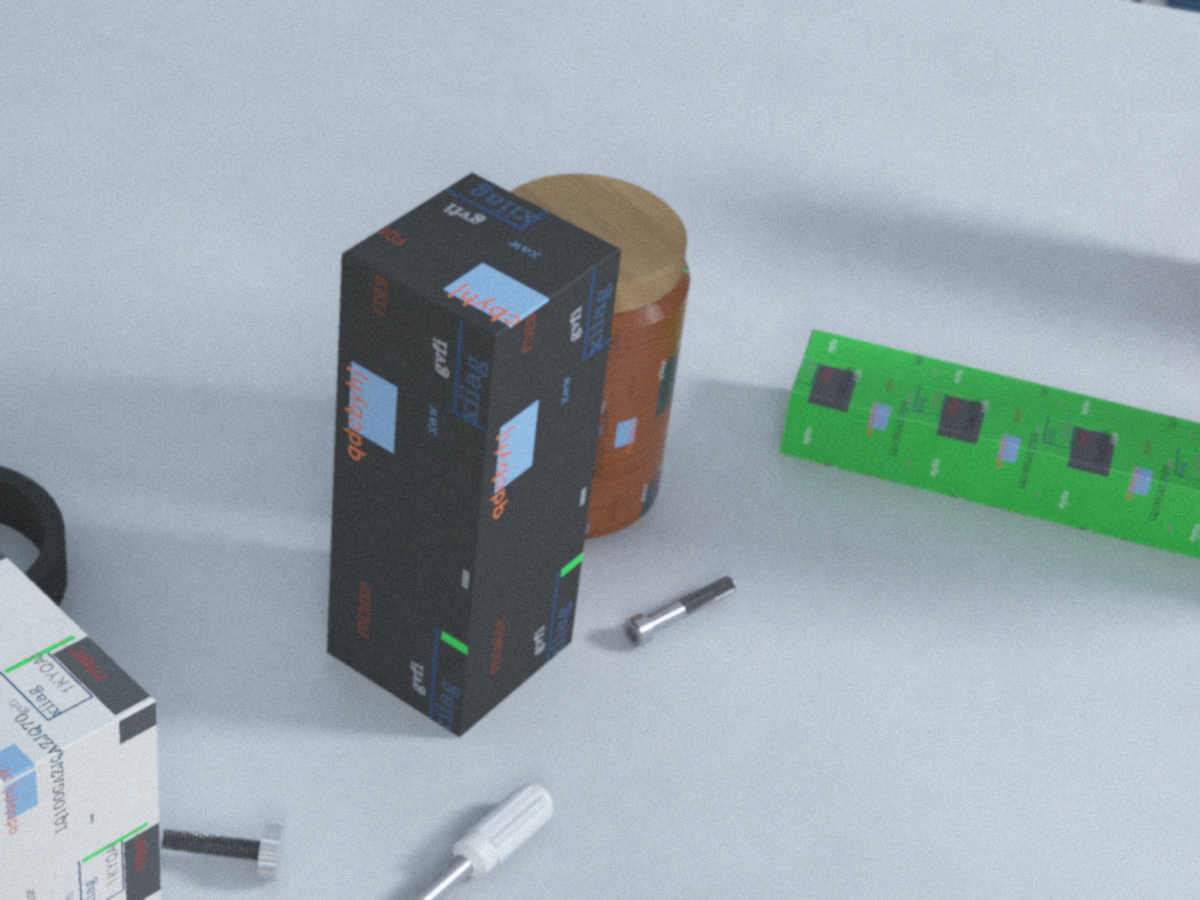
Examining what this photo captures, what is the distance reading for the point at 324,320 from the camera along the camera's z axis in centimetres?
111.0

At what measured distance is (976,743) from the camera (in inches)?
37.26

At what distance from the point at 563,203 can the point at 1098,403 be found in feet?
0.85

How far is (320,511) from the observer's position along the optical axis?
1.01 m

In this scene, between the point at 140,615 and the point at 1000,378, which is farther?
the point at 1000,378

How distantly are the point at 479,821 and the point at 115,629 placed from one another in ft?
0.57

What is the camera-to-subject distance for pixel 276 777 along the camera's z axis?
898mm

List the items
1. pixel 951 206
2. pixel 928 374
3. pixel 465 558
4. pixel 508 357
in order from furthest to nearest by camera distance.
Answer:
pixel 951 206
pixel 928 374
pixel 465 558
pixel 508 357

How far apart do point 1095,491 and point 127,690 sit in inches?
18.00

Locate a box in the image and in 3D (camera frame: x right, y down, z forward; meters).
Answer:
(465, 446), at (-0.046, -0.001, 0.836)

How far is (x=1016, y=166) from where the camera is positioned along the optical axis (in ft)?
4.15

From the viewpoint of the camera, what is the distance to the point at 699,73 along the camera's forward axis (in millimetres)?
1306

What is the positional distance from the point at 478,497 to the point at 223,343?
0.28 meters

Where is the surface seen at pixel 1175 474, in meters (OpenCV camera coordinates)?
(0.241, 0.010, 1.027)

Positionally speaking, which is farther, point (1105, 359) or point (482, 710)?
point (1105, 359)

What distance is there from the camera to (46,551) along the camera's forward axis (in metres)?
0.94

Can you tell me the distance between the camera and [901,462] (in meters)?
1.05

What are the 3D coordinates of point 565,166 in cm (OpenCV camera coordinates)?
(-1.7, -14.2, 122.5)
